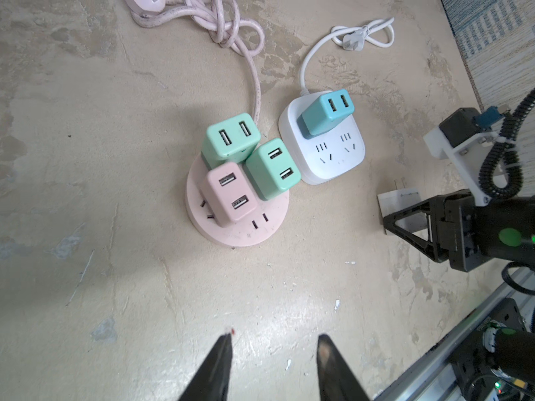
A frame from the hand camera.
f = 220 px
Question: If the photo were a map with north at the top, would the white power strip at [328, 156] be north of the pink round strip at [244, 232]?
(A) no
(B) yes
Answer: B

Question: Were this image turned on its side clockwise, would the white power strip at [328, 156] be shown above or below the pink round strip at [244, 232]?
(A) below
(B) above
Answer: A

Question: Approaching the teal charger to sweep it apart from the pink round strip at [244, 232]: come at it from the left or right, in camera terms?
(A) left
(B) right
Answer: A

